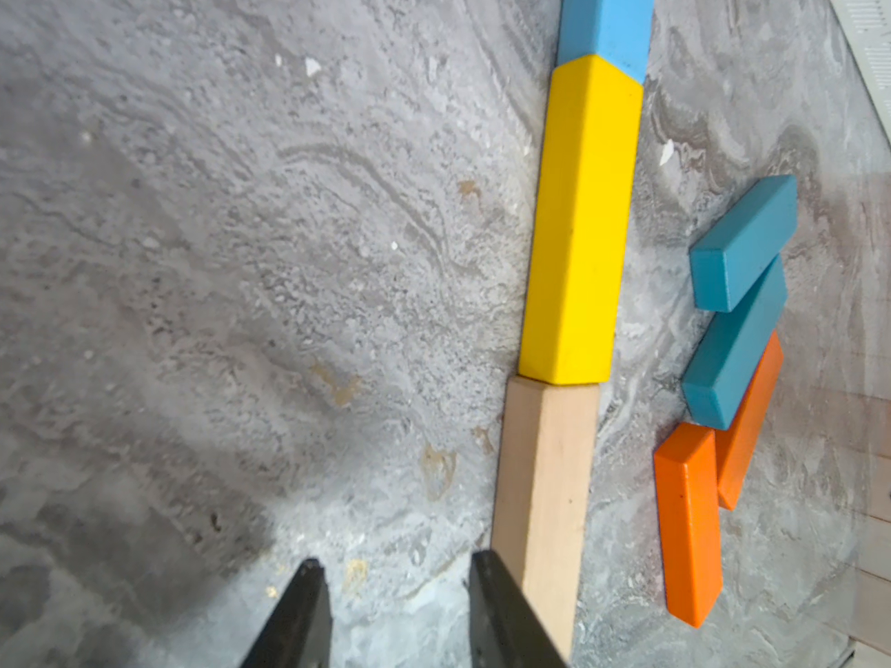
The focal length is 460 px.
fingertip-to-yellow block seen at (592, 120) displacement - Right: 2.2 inches, then up: 2.9 inches, then forward: 3.1 inches
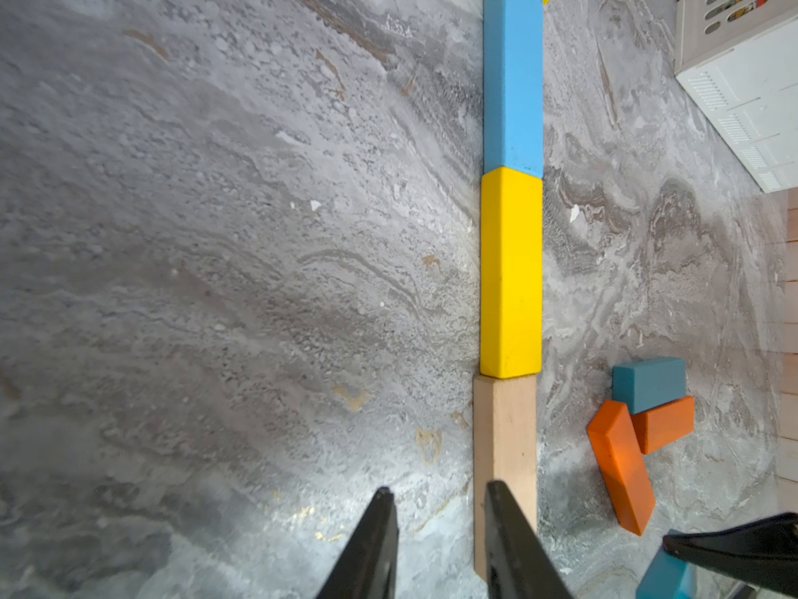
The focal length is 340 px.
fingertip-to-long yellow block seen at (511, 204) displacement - Right: 1.2 inches, then up: 2.3 inches, then forward: 3.7 inches
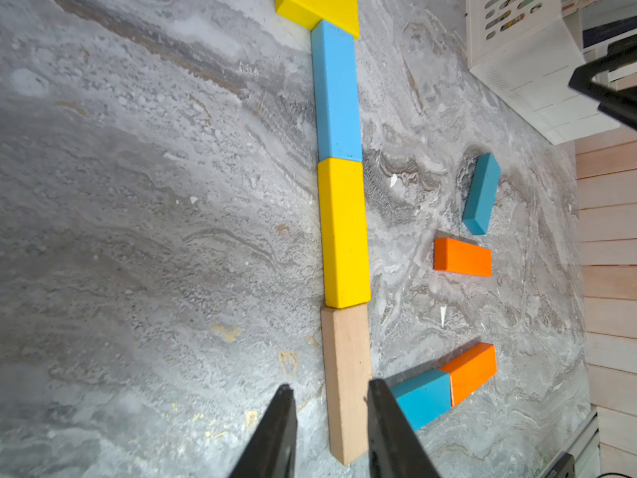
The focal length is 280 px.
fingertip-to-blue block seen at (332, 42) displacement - Left: 0.0 inches, then up: 4.3 inches, then forward: 6.1 inches
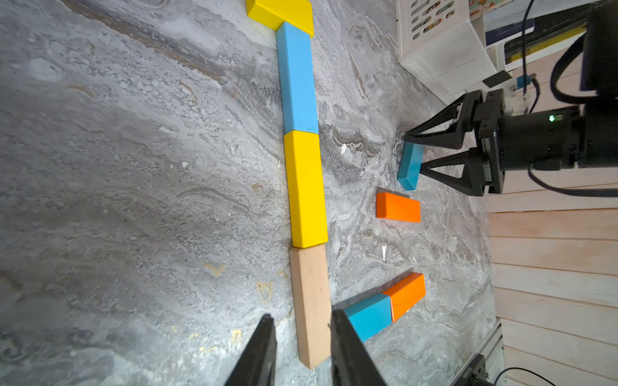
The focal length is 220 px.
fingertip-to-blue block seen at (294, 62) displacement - Left: 0.3 inches, then up: 4.0 inches, then forward: 5.8 inches
